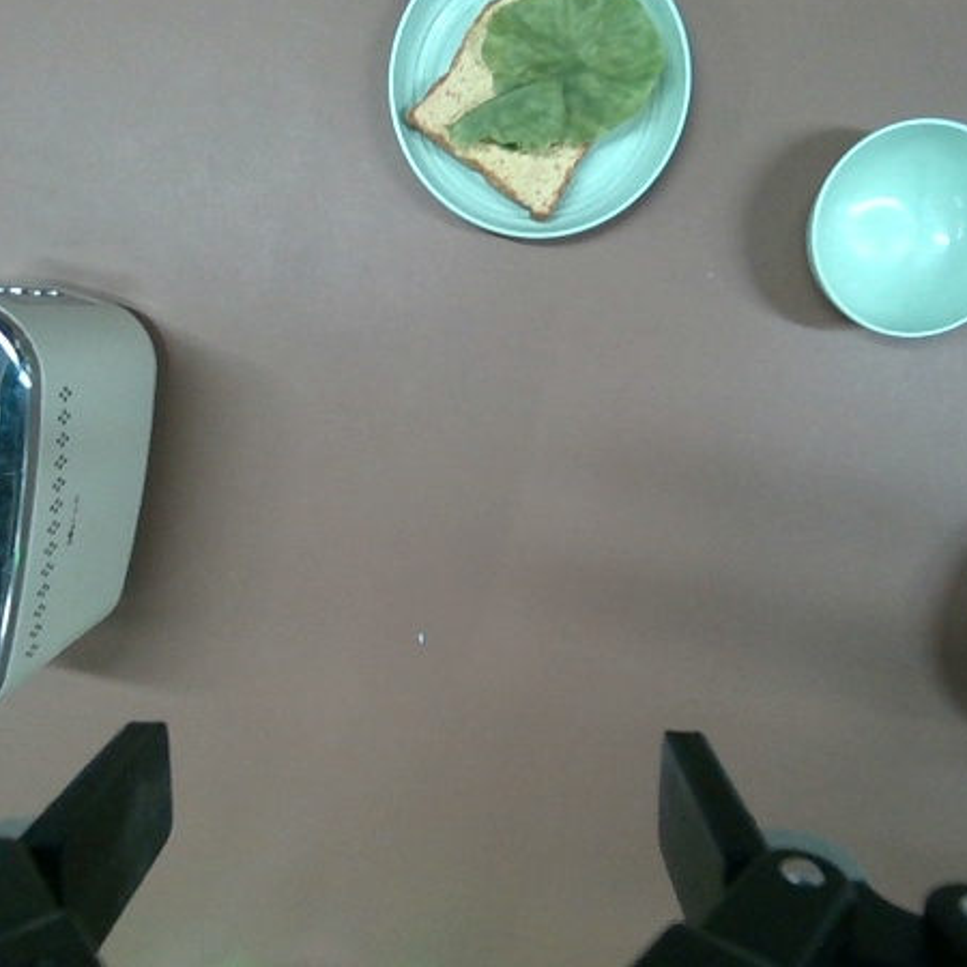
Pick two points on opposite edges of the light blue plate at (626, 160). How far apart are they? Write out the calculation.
True size: about 20.1 cm
Opposite edges: (390, 87), (690, 87)
Apparent size = 690 - 390 = 300 px
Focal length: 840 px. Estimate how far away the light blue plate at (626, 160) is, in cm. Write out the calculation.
Depth = focal length * true size / apparent size = 840 * 20.1 / 300 = 56.3 cm
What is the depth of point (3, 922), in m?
0.090
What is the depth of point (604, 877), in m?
0.658
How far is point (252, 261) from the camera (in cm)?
59.4
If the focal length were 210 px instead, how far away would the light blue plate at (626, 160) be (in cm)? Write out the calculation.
Depth = focal length * true size / apparent size = 210 * 20.1 / 300 = 14.1 cm
